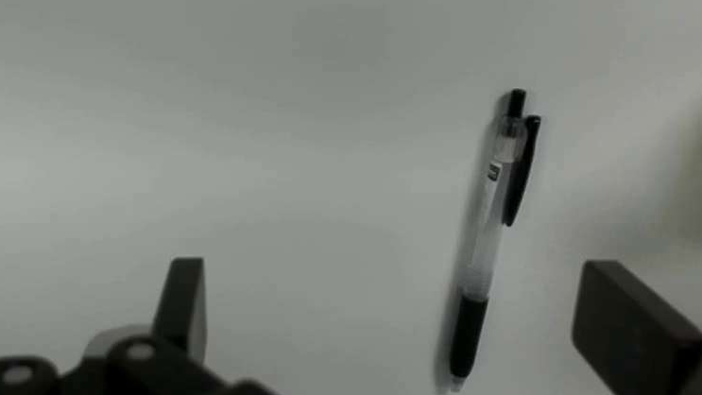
How far off is point <383, 224> from whoever took this picture? Answer: Roughly 29.9 centimetres
Calculate the distance from point <383, 224> to point <248, 392>. Answer: Roughly 20.6 centimetres
Guess how far point <248, 392> is from the lens. Answer: Roughly 9.6 centimetres
Estimate the distance from the camera to point <533, 306>. Answer: Roughly 31.8 centimetres
the depth at point <646, 191>? Answer: Roughly 29.8 centimetres
What's the camera depth reading for point <262, 189>? Answer: Roughly 29.0 centimetres
